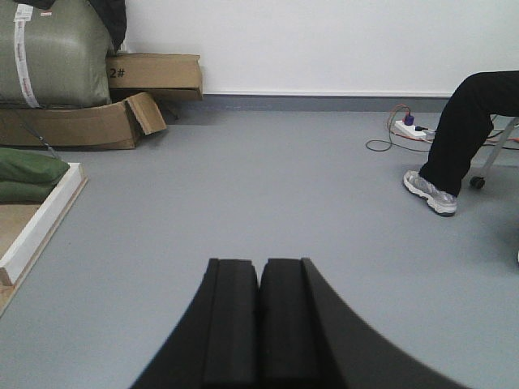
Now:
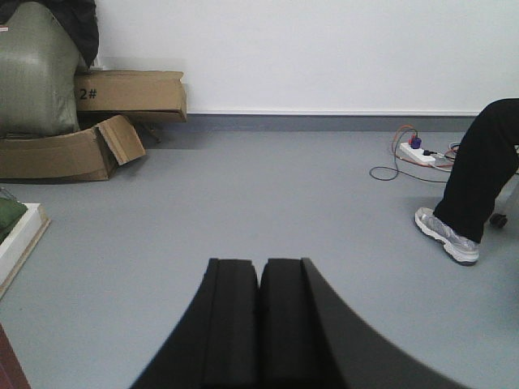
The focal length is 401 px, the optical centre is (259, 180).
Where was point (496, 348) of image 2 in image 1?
[465, 275]
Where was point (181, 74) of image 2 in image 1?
[198, 56]
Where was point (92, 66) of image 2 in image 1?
[119, 50]
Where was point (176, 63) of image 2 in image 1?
[194, 48]
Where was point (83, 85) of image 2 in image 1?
[113, 65]
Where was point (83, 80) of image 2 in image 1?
[113, 61]
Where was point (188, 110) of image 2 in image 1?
[204, 90]
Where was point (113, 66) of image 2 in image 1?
[138, 50]
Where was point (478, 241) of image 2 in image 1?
[456, 195]
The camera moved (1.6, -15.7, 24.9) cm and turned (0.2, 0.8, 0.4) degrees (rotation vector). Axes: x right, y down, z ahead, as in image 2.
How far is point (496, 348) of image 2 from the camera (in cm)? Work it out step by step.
In image 1: (465, 275)
Lens distortion: small
Without the rotation = (465, 275) rotated by (-0.2, -0.8, -0.4) degrees = (459, 274)
Parallax in y = 274 - 348 = -74 px
Pixels from centre = 274 - 180 = 94 px
Depth = (focal length * move down - pixels from centre * move ahead) / parallax = (401 * (-15.7) - 94 * 24.9) / (-74) = (-6295.7 - 2340.6) / (-74) = -8636.3 / (-74) = 116.7 cm
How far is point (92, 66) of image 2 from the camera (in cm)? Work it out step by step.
In image 1: (119, 50)
Lens distortion: small
Without the rotation = (119, 50) rotated by (-0.2, -0.8, -0.4) degrees = (112, 52)
Parallax in x = 112 - 92 = 20 px
Pixels from centre = 112 - 259 = -147 px
Depth = (focal length * move right - pixels from centre * move ahead) / parallax = (401 * 1.6 - (-147) * 24.9) / 20 = (641.6 - (-3660.3)) / 20 = 4301.9 / 20 = 215.1 cm
